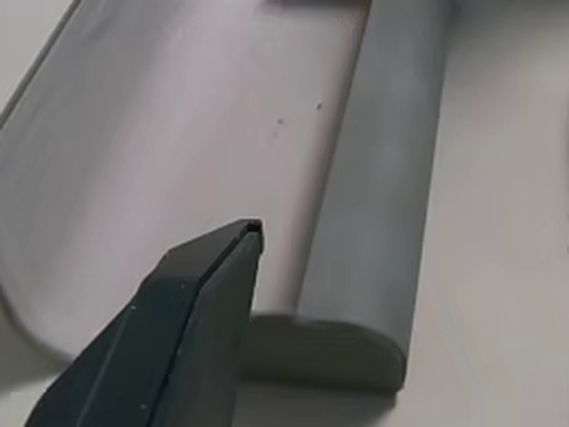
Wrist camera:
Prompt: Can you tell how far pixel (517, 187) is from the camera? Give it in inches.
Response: About 8.9 in.

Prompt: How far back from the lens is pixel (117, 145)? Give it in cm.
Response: Approximately 24.0 cm.

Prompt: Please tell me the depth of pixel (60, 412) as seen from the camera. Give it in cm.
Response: Roughly 8.7 cm from the viewpoint.

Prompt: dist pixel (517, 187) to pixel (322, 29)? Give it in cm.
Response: That's roughly 9.1 cm.

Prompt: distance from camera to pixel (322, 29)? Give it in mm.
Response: Estimated at 281 mm.

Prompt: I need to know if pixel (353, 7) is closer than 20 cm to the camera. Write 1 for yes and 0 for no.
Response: 0

